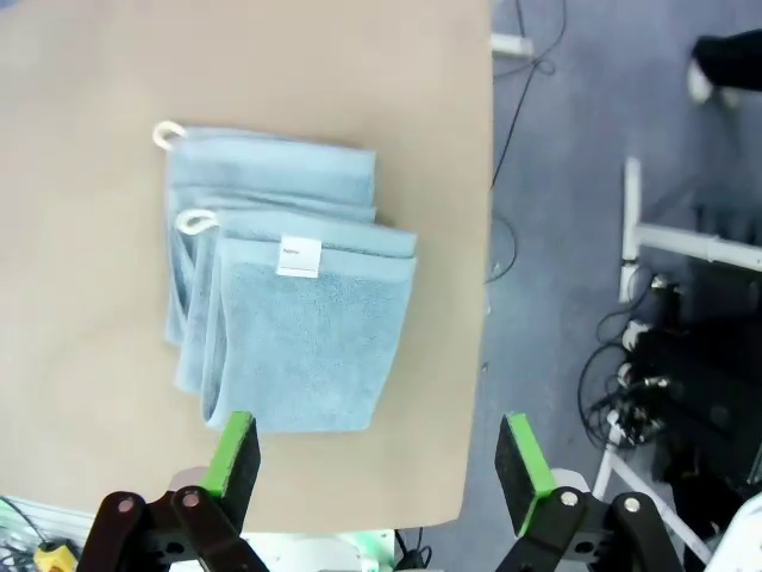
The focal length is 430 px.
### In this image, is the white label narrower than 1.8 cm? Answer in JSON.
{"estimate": false}

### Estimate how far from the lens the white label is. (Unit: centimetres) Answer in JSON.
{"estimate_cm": 34.3}

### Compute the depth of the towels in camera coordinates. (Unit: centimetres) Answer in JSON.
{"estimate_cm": 34.8}

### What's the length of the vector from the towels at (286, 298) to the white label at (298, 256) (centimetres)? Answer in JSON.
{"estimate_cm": 3.6}

